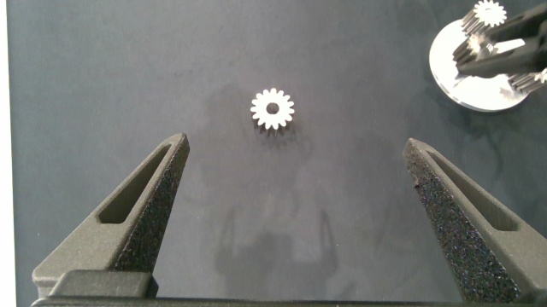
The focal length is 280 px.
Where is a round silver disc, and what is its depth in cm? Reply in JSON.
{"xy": [487, 95], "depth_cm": 35.9}
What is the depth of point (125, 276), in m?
0.062
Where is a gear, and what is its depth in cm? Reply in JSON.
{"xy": [272, 110], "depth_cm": 33.5}
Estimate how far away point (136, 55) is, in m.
0.365
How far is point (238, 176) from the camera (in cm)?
33.0
